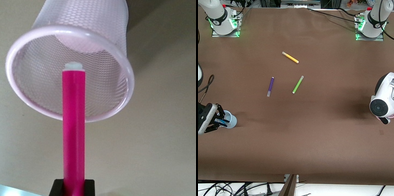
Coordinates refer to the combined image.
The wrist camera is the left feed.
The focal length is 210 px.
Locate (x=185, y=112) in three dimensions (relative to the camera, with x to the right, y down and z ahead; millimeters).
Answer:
(124, 21, 305)

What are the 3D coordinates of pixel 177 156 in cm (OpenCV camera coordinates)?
(15.3, 11.2, 40.4)

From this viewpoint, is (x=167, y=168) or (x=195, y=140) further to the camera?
(x=167, y=168)

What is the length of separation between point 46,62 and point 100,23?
0.220 feet

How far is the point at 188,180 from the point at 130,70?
1.500ft

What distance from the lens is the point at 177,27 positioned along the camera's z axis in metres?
0.209

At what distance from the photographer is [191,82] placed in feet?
0.858

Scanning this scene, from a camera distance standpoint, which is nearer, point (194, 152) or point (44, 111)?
point (44, 111)

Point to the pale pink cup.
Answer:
(75,59)

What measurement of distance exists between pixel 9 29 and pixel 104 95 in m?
0.126

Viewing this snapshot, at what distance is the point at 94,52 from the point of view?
20.5 centimetres

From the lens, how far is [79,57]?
0.206 metres

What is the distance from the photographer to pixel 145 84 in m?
0.269

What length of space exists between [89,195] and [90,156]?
0.307 meters

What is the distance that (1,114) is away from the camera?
0.343 metres

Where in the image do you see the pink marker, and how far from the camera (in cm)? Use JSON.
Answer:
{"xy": [73, 136], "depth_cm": 13.3}

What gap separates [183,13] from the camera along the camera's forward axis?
0.198 metres

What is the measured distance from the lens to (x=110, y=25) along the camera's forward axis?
0.141m

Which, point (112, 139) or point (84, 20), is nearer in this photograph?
point (84, 20)
